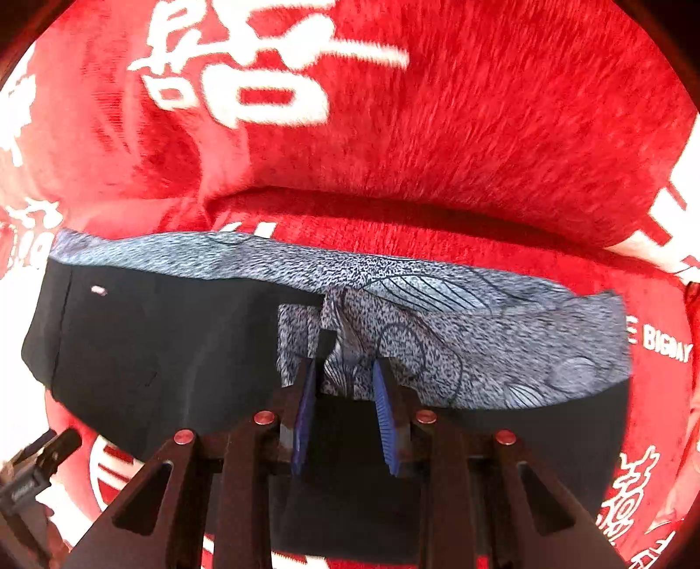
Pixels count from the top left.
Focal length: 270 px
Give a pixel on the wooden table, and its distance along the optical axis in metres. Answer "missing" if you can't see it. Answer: missing
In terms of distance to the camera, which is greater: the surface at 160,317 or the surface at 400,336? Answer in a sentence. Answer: The surface at 160,317 lies farther out.
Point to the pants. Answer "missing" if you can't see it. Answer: 153,350
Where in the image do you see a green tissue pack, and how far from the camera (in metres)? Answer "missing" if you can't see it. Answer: missing
